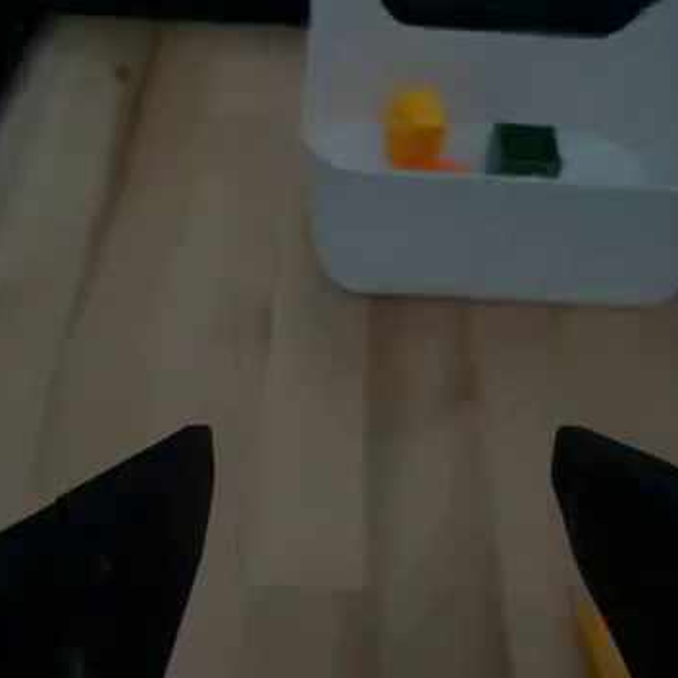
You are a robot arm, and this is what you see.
If someone pokes the left side of the green block near (521, 143) from the camera's perspective, does it slide farther or closer with respect to the small orange block near (415, 116)? farther
Would pushing the small orange block near (415, 116) to the left, as seen from the camera, move it toward the green block near (521, 143)? no
